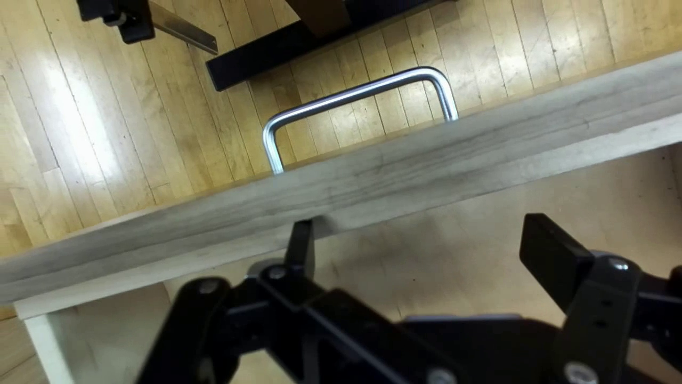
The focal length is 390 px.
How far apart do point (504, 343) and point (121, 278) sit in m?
0.156

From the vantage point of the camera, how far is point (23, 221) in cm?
115.0

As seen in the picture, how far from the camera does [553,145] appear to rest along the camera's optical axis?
0.136m

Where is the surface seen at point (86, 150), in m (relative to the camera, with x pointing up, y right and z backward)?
(0.116, -0.711, -1.080)

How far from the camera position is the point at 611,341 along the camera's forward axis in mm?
79

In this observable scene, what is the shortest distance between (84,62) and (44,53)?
0.125 m

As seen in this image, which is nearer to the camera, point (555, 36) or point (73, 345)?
point (73, 345)

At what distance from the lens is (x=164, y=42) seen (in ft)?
3.266

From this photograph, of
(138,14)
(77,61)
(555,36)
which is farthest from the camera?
(77,61)

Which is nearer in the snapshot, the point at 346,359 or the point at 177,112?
the point at 346,359

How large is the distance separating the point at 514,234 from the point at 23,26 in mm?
1353

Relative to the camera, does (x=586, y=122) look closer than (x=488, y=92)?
Yes

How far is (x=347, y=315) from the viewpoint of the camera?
90 mm

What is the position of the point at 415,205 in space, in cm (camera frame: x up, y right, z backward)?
(-0.5, 2.7, -14.7)

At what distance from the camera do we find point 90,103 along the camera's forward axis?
1058mm

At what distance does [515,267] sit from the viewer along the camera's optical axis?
0.842 feet

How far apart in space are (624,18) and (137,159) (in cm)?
119.6

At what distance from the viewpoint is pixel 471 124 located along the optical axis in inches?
5.50

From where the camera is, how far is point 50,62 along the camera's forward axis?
1064mm

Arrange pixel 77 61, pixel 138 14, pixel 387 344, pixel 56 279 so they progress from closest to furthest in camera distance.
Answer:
pixel 387 344
pixel 56 279
pixel 138 14
pixel 77 61

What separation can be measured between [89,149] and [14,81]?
29.2cm

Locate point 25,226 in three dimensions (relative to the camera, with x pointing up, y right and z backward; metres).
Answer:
(-0.101, -0.937, -1.152)

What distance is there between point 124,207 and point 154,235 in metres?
1.055
